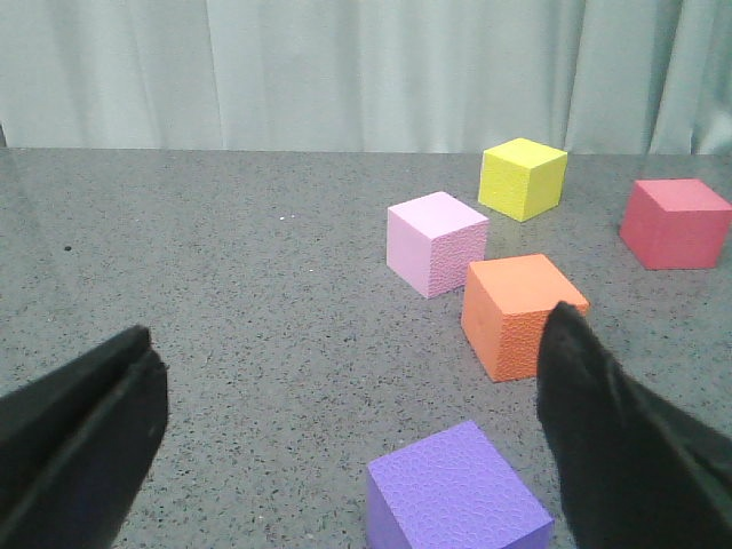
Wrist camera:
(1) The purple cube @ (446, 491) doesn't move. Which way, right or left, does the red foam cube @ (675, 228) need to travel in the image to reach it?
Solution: left
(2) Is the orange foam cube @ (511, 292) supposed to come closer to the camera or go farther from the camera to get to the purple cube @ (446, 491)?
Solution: closer
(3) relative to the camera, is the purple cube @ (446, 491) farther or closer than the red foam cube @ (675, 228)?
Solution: closer
